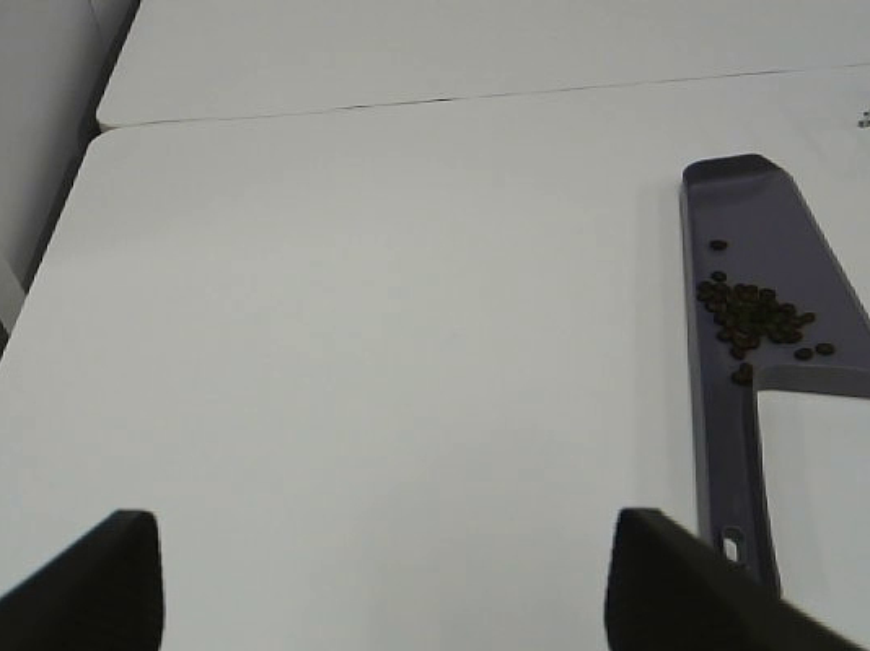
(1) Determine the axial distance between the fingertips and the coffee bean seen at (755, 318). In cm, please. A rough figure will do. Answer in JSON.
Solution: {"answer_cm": 37}
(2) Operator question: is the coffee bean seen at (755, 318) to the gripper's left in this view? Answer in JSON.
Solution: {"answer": false}
